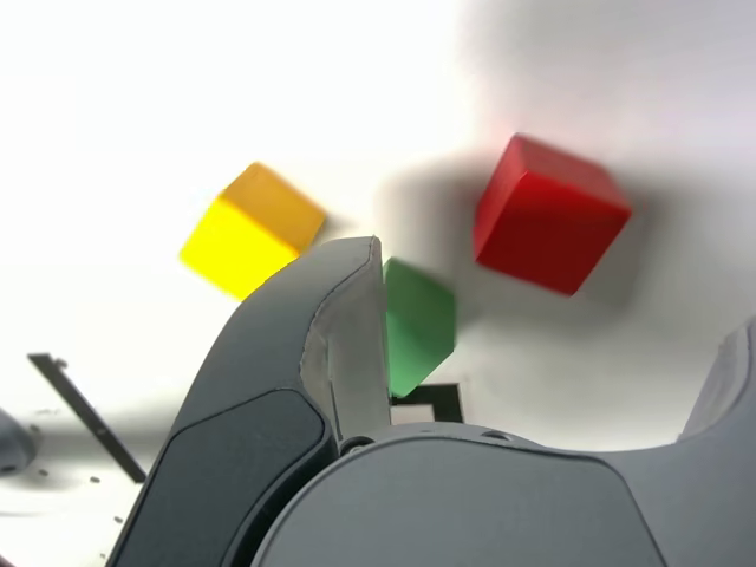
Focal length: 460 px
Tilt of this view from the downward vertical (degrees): 36 degrees
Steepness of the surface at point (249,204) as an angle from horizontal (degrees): 89 degrees
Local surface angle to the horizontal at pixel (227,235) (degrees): 1 degree
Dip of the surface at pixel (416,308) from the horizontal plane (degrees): 89 degrees
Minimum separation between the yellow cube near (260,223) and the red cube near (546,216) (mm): 66 mm
